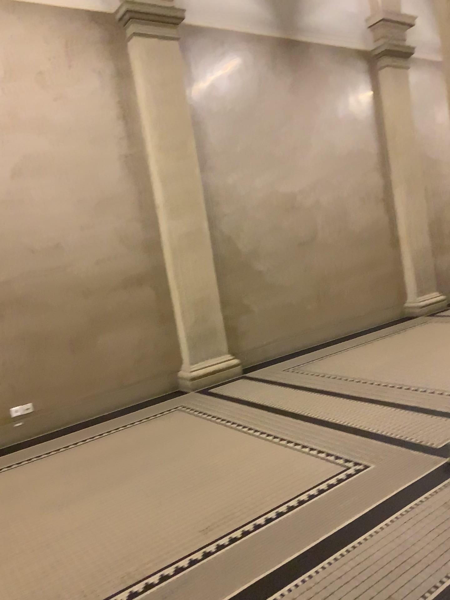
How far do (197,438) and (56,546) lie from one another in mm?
1542

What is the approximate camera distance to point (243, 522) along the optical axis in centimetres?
266

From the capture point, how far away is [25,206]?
16.0 feet

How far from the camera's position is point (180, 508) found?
2.93 m

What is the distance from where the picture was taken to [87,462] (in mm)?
3955

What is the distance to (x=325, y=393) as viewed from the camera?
4.65 metres

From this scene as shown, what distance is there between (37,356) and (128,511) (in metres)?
2.39

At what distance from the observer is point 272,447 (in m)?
3.66

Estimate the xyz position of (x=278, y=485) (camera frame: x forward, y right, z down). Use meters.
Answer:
(3.03, 0.33, 1.17)

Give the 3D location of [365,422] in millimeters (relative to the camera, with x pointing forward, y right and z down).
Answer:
(3834, 1089, 987)

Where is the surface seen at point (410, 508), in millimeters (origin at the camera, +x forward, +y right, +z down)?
(2512, 938, 1083)

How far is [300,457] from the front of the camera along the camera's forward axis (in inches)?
134

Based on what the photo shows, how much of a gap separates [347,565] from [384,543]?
218mm

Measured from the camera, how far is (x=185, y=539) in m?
2.58

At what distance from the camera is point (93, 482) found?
3.52 m
